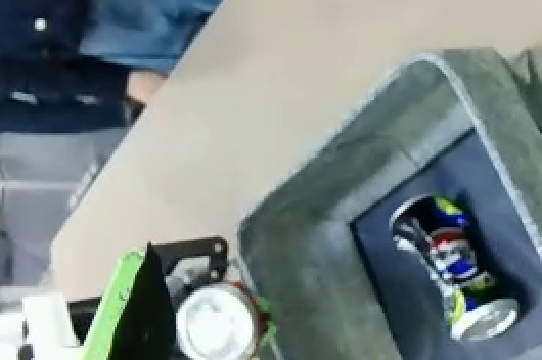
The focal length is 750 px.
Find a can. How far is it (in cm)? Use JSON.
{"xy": [430, 230], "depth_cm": 53.3}
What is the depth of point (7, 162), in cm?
409.3
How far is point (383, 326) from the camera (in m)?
0.61
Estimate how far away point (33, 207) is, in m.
4.02
